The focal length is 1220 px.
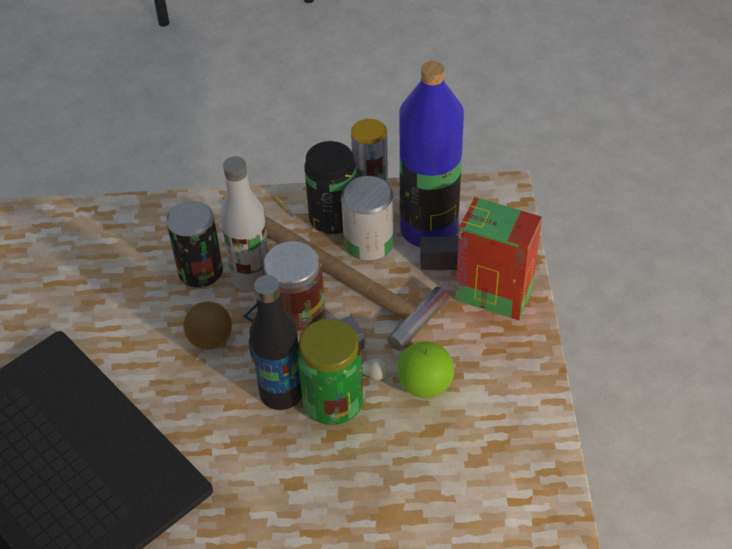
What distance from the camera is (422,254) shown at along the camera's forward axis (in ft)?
5.76

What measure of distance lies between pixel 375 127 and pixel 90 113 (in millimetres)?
1347

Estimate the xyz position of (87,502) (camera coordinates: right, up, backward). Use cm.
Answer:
(-35.1, -28.7, -154.0)

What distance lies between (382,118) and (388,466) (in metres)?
1.46

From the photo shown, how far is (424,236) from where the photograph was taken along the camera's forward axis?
177.0 centimetres

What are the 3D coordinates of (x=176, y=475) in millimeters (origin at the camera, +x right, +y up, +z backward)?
(-242, -257, -1563)

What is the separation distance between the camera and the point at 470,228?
1.62 meters

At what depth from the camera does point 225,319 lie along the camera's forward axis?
1669mm

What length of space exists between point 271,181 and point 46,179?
1.707 feet

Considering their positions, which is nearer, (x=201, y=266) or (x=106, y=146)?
(x=201, y=266)

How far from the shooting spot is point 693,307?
99.17 inches

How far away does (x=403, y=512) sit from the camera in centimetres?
153.5

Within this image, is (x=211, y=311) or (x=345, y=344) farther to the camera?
(x=211, y=311)

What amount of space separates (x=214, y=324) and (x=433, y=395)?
0.31 meters

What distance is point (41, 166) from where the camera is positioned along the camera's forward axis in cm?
282.6

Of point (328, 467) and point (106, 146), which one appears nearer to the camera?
point (328, 467)

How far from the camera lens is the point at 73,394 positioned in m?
1.65
